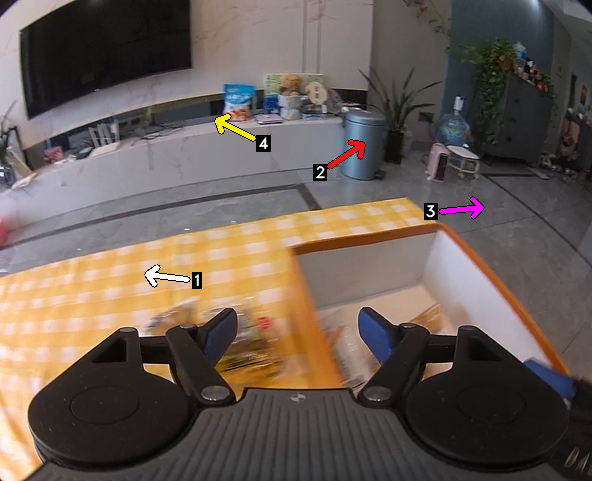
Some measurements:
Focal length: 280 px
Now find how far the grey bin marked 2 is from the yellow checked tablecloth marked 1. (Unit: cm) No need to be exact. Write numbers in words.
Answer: one hundred thirty-six centimetres
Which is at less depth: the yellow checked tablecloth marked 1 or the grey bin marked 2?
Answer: the yellow checked tablecloth
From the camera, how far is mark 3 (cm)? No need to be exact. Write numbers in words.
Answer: one hundred thirty-seven centimetres
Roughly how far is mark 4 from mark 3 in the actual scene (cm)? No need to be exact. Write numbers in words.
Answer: one hundred sixty-eight centimetres
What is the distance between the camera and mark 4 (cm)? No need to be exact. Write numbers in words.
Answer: one hundred fifty-three centimetres
